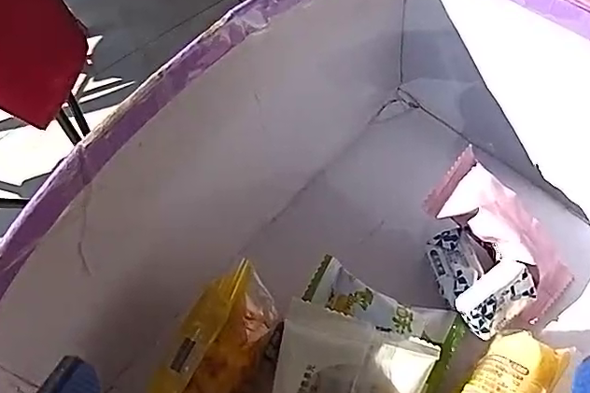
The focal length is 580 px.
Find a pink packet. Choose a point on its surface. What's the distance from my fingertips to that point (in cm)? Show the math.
Where the fingertips would meet: at (338, 350), depth ≈ 13.1 cm
Pink packet: at (468, 195), depth ≈ 25.7 cm
Ahead = object depth − fingertip depth = 25.7 − 13.1 = 12.6 cm
Right of the fingertips ≈ 5.8 cm
Down from the fingertips ≈ -3.7 cm
Distance = √(ahead² + right² + down²) = √(12.6² + 5.8² + (-3.7)²) = 14.4 cm
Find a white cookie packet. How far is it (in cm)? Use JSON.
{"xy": [348, 385], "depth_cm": 21.0}
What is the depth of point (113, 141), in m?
0.184
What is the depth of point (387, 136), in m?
0.308
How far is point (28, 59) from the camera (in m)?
0.392
